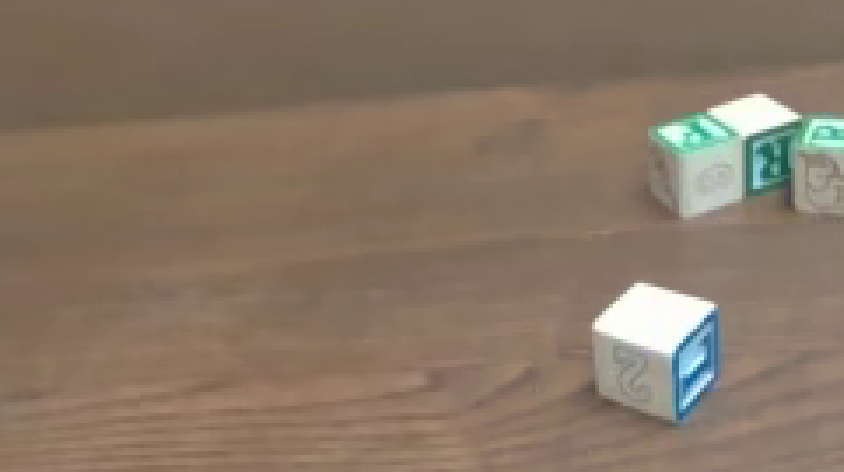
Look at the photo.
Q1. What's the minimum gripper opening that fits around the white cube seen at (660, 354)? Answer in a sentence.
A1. It measures about 4.4 centimetres.

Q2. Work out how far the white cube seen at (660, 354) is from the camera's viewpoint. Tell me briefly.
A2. About 35.3 centimetres.

